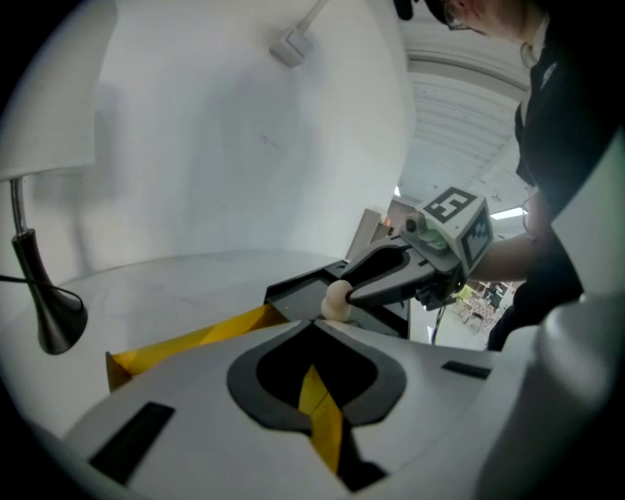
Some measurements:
Q1. does the spot at pixel (219, 275) exceed 100 millimetres in distance from the camera
[A] No
[B] Yes
A1. [B]

Q2. Quick sanity check: the spot at pixel (381, 187) more than 2200 millimetres out from the camera?
[A] Yes
[B] No
A2. [B]

Q3. how about the spot at pixel (297, 208), is it farther than 1200 millimetres from the camera
[A] No
[B] Yes
A3. [A]

Q4. Is the spot at pixel (326, 138) nearer the camera than the spot at pixel (225, 228), or is it the reverse?
[A] the spot at pixel (225, 228)
[B] the spot at pixel (326, 138)
A4. [A]

